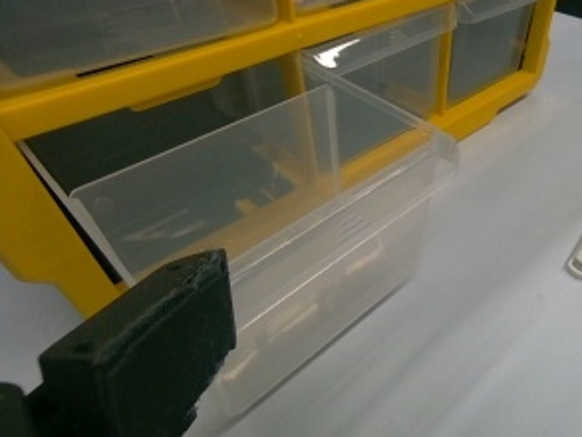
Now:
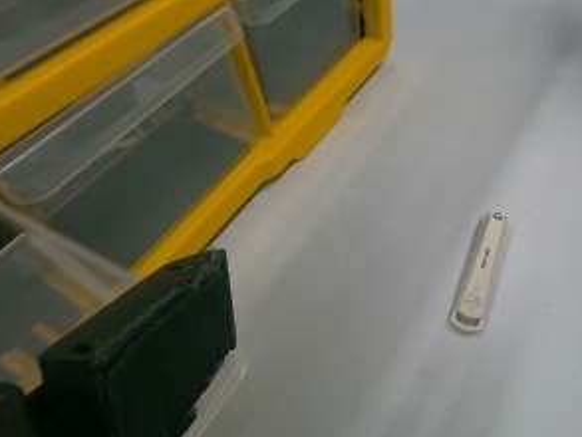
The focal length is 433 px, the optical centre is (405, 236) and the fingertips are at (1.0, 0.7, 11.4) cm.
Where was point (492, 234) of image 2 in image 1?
out of view
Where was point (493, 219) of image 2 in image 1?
out of view
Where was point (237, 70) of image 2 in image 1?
[438, 53]
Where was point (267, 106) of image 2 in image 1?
[447, 89]
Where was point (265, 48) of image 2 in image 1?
[459, 49]
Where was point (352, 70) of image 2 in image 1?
[507, 89]
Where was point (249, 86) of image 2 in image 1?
[442, 68]
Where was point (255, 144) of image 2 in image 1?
[428, 117]
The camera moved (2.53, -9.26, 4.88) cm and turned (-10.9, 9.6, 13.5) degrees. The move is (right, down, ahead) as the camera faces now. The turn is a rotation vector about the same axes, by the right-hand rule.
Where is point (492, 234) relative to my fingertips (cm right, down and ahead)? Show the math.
In image 1: out of view, so can't triangulate
Depth ≈ 23.4 cm
Right of the camera = (x − centre x) × depth ÷ focal length = (492 − 405) × 23.4 ÷ 433 = 4.7 cm
Down from the camera = (y − centre y) × depth ÷ focal length = (234 − 236) × 23.4 ÷ 433 = -0.1 cm
Offset = (right, down, depth) − fingertips = (4.7, -0.1, 23.4) − (1.0, 0.7, 11.4) = (3.7, -0.8, 12.0) cm
Between the fingers? no
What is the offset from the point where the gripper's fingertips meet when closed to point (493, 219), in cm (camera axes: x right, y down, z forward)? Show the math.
In image 1: out of view, so can't triangulate
Depth ≈ 23.9 cm
Right of the camera = (x − centre x) × depth ÷ focal length = (493 − 405) × 23.9 ÷ 433 = 4.9 cm
Down from the camera = (y − centre y) × depth ÷ focal length = (219 − 236) × 23.9 ÷ 433 = -0.9 cm
Offset = (right, down, depth) − fingertips = (4.9, -0.9, 23.9) − (1.0, 0.7, 11.4) = (3.9, -1.6, 12.5) cm
Between the fingers? no
